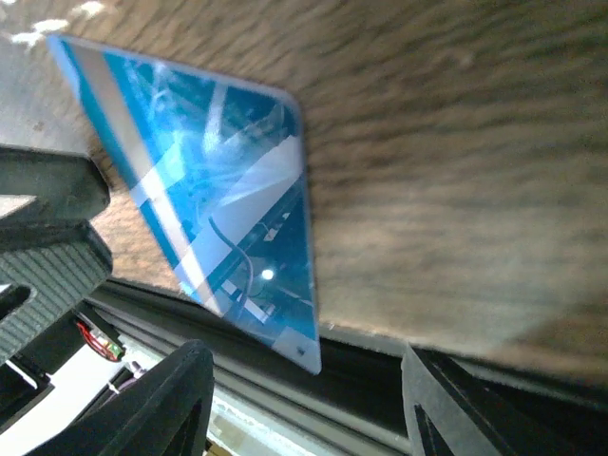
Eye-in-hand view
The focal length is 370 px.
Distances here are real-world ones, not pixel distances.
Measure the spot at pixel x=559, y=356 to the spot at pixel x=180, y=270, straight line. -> 3.8 in
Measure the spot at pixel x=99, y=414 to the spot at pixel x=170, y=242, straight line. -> 2.0 in
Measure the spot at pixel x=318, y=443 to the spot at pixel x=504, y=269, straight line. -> 5.9 in
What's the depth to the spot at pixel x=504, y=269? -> 1.7 in
